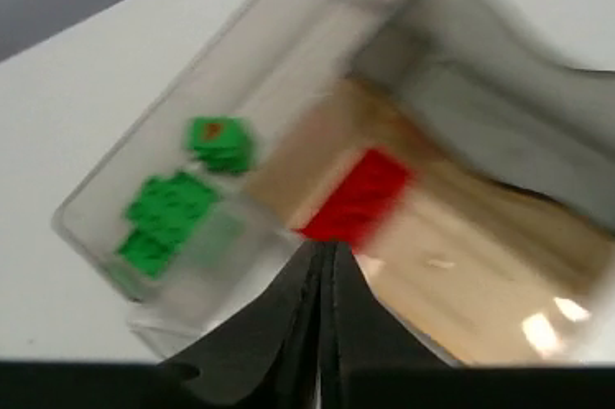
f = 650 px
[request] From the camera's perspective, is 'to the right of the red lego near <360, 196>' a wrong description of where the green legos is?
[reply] yes
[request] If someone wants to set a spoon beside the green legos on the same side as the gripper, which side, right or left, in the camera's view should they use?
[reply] right
